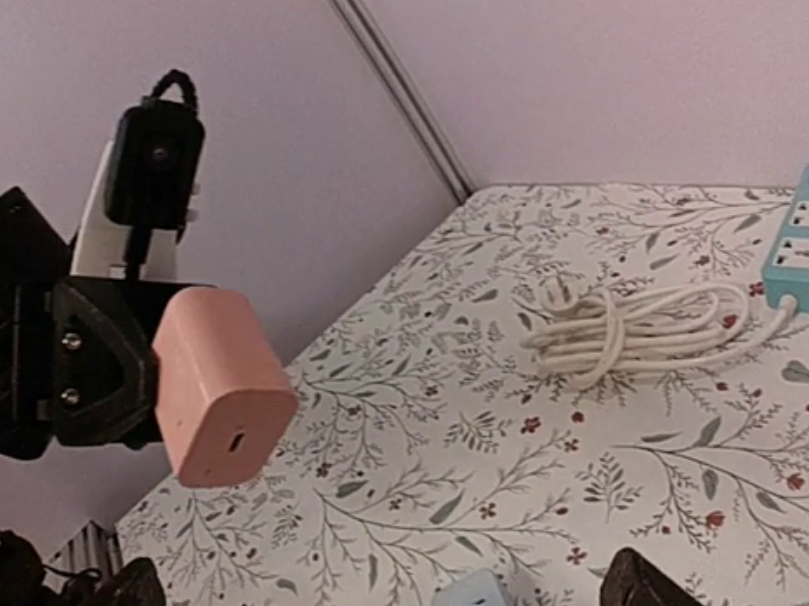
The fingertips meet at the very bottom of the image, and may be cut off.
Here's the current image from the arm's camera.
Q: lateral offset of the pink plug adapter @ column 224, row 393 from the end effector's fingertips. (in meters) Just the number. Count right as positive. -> -0.04
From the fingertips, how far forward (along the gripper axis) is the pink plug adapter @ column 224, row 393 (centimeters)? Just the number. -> 5
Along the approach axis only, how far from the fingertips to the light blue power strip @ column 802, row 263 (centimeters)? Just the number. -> 26
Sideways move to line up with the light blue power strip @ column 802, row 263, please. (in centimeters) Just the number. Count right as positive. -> 31
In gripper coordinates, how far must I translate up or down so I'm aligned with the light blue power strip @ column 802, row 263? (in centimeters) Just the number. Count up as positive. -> -4
